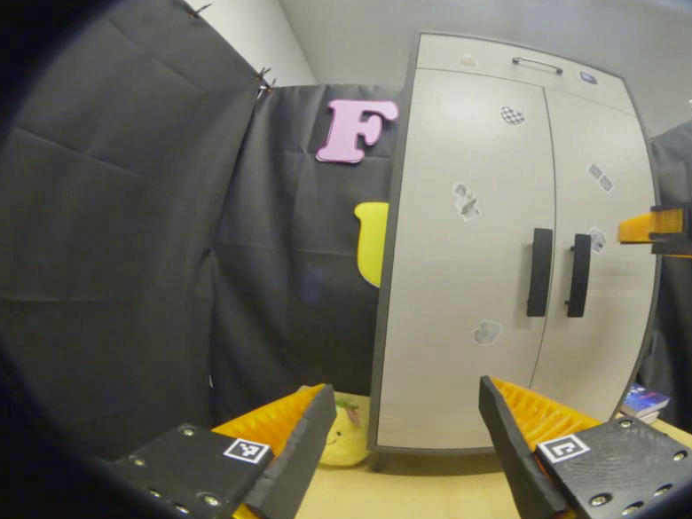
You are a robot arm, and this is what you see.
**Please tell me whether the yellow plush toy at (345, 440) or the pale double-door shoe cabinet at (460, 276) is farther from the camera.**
The yellow plush toy

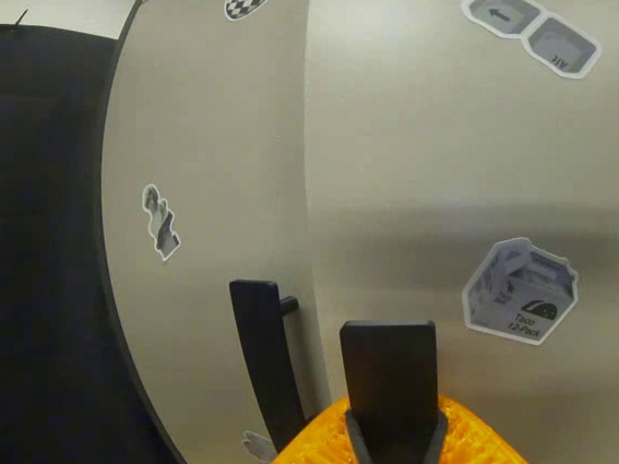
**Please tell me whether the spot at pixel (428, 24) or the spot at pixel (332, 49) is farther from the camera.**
The spot at pixel (332, 49)

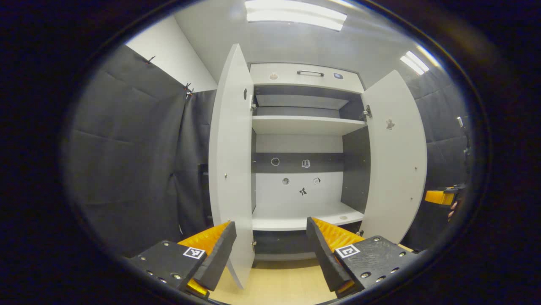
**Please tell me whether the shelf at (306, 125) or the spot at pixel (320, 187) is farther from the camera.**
The spot at pixel (320, 187)

